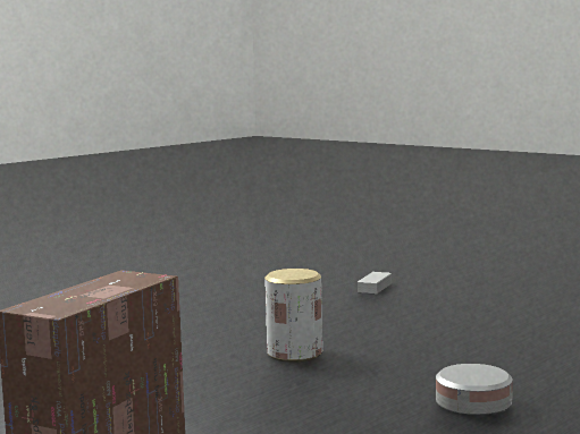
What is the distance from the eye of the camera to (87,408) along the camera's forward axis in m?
0.777

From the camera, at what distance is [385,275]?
163.6 centimetres

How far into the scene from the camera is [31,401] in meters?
0.769

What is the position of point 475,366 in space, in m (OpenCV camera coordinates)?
(0.214, 0.173, 1.113)

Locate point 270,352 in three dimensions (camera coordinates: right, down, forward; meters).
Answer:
(-0.025, 0.179, 1.269)

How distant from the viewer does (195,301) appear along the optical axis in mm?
1574

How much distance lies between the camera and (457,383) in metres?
1.058

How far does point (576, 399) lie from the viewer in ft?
3.602

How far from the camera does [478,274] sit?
1712mm

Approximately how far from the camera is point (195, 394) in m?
1.146

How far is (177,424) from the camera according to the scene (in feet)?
2.923
